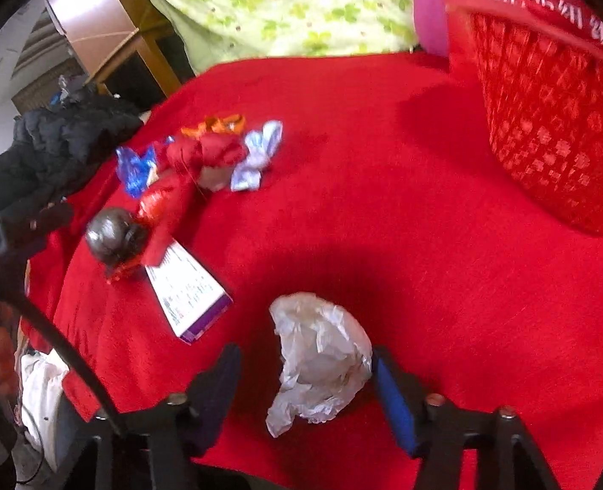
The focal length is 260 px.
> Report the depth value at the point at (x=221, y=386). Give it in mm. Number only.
84
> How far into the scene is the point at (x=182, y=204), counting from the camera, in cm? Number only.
22.2
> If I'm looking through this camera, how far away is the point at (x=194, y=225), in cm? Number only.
24.7
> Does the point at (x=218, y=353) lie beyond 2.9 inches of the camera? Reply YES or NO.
YES
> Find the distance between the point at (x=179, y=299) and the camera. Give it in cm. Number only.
16.6
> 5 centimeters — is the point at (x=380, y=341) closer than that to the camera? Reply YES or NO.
NO
